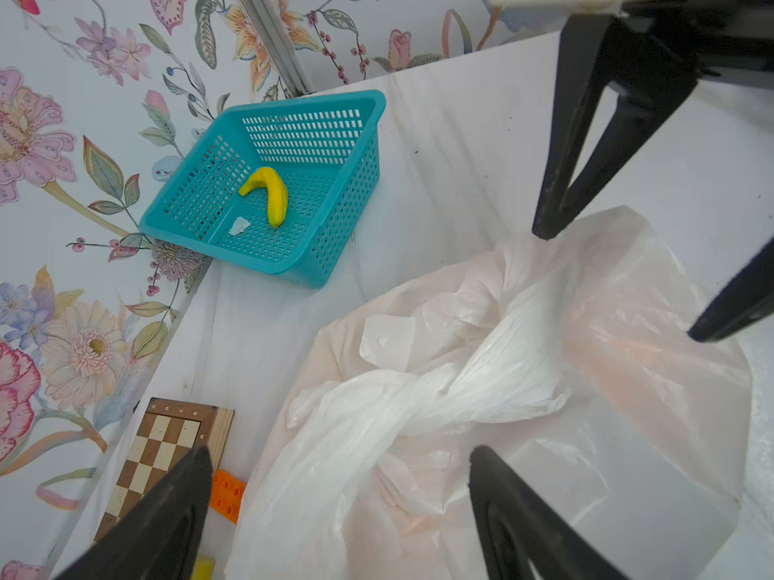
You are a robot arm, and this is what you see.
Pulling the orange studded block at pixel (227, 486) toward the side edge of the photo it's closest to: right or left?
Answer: left
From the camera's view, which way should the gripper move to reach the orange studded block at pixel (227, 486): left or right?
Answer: left
